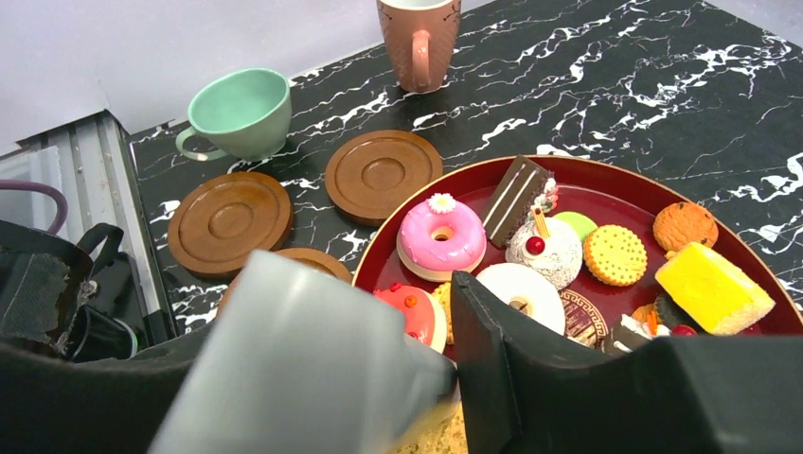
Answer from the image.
Prompt: Which would be the incorrect pick if the instruction was 'take the one on the left in this view', the white doughnut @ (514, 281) or the teal cup?
Response: The white doughnut.

Prompt: Facing the same way as the lens, would the teal cup be off to your right or left?
Response: Left.

